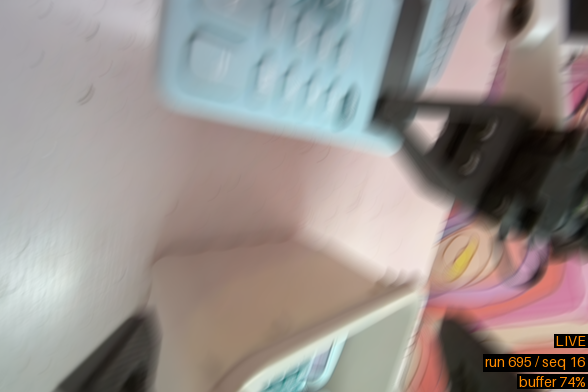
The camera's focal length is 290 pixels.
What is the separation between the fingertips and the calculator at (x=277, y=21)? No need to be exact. 0.11 m.
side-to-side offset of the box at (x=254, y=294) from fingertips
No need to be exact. 0.04 m to the left.
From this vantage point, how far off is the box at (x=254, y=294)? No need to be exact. 0.20 m.
